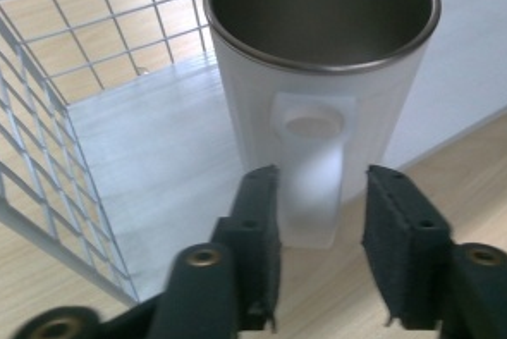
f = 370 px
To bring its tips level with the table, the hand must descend 97 millimetres.
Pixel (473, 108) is 15 millimetres above the table.
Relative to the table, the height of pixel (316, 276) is 0 millimetres.
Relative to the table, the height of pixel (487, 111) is 16 millimetres.
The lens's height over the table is 196 millimetres.
